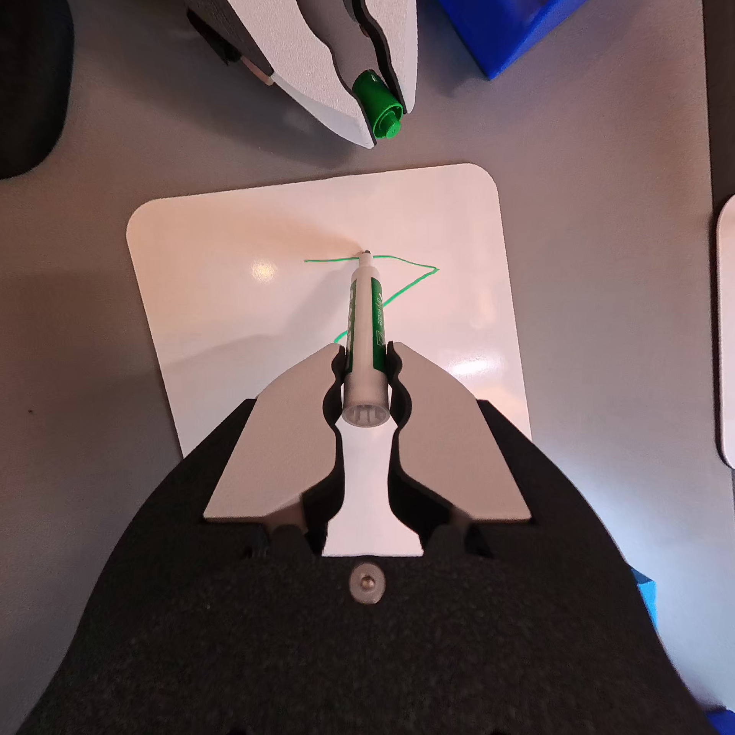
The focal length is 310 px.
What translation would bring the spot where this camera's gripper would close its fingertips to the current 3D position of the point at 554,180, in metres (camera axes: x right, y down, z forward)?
(0.131, -0.123, 0.072)

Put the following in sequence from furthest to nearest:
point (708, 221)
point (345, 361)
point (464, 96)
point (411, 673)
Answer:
point (708, 221), point (464, 96), point (345, 361), point (411, 673)

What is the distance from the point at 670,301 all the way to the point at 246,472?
319 mm

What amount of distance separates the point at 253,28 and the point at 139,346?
161 mm

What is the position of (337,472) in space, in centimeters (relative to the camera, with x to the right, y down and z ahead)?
(-0.7, 2.5, 7.3)

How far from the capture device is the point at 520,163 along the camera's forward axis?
0.692ft

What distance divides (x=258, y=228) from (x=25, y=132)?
0.383 ft

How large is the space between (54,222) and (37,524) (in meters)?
0.171

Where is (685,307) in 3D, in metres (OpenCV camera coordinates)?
(0.248, -0.047, 0.241)

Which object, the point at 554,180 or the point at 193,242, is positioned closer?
the point at 193,242

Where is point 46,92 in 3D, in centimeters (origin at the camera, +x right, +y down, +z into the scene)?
(-16.3, -14.0, 15.7)

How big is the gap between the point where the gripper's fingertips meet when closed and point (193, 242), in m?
0.126

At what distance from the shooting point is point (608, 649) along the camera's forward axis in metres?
0.043

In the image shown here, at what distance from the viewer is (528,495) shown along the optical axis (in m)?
0.067

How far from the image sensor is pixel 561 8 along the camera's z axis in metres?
0.166

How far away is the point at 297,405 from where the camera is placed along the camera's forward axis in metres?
0.092

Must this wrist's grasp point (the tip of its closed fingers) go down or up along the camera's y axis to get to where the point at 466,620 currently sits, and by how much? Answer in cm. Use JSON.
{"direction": "down", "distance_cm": 4.6}

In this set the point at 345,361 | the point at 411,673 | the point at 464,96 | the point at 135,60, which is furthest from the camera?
the point at 464,96

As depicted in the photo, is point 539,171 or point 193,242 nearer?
point 193,242

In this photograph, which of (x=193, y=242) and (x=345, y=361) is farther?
(x=193, y=242)

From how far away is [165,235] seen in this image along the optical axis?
178 millimetres

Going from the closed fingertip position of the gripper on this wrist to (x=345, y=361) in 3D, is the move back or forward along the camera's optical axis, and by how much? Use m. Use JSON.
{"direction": "back", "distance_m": 0.018}

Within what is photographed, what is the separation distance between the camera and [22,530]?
177mm

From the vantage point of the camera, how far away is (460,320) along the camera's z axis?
0.692 feet

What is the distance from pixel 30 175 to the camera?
0.546ft

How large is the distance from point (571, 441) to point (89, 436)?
32.0 centimetres

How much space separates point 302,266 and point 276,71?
3.44 inches
